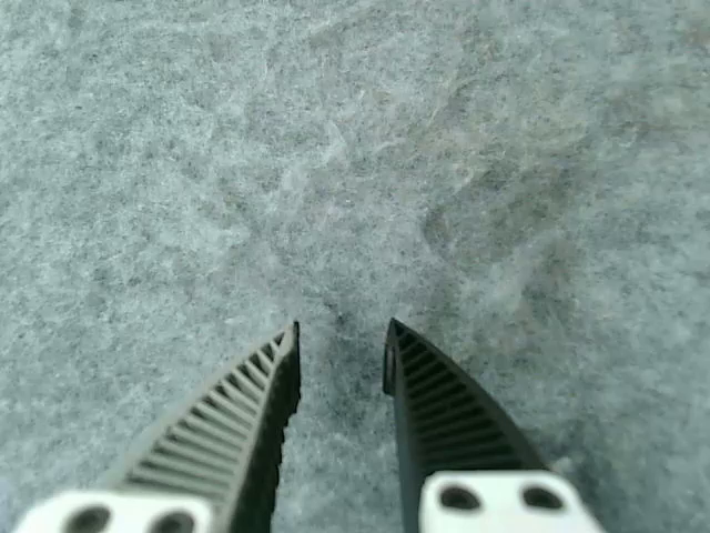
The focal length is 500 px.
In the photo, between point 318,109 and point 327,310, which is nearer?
point 327,310

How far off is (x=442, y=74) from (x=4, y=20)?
171mm

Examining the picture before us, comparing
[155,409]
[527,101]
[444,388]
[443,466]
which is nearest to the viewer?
[443,466]

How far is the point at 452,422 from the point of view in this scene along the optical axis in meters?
0.097

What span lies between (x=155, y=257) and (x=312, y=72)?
0.082 meters

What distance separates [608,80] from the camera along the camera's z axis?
16.8 centimetres

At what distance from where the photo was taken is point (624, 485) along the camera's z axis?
13.1cm

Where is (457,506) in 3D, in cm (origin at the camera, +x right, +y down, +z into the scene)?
(1.6, 3.6, 7.8)

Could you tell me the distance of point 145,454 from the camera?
8.5 centimetres

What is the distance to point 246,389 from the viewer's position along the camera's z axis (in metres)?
0.105

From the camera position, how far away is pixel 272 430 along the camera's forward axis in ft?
0.325

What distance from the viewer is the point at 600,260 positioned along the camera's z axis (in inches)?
5.87

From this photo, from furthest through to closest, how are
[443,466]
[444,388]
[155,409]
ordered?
[155,409] → [444,388] → [443,466]

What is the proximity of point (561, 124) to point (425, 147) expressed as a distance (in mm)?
45

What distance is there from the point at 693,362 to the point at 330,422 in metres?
0.102

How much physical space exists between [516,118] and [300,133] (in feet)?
0.235

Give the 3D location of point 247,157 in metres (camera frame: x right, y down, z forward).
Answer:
(-0.035, -0.038, 0.167)

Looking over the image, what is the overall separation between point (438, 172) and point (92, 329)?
118 mm

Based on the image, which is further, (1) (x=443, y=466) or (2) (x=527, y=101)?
(2) (x=527, y=101)

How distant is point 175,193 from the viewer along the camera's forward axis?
16.5cm

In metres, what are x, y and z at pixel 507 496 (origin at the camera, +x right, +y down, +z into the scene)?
(0.023, 0.034, 0.075)

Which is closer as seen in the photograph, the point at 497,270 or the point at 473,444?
the point at 473,444

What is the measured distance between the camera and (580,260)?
0.149 meters
